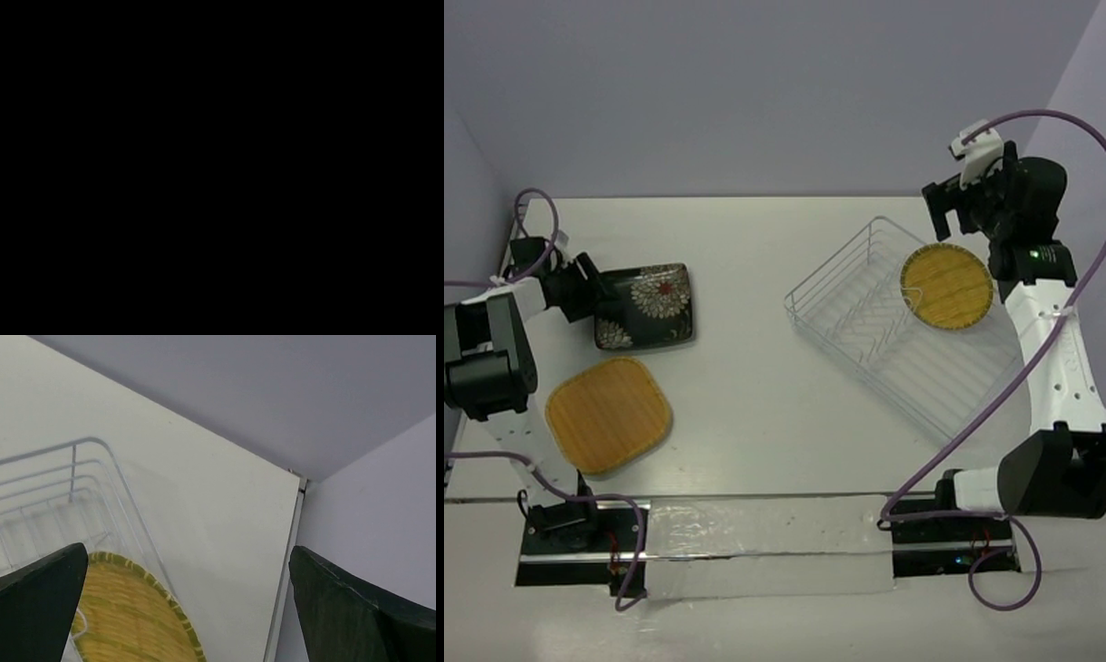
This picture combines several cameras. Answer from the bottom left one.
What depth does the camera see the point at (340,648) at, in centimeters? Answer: roughly 9.5cm
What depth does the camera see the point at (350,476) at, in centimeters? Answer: roughly 55.3cm
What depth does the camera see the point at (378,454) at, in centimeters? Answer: roughly 51.5cm
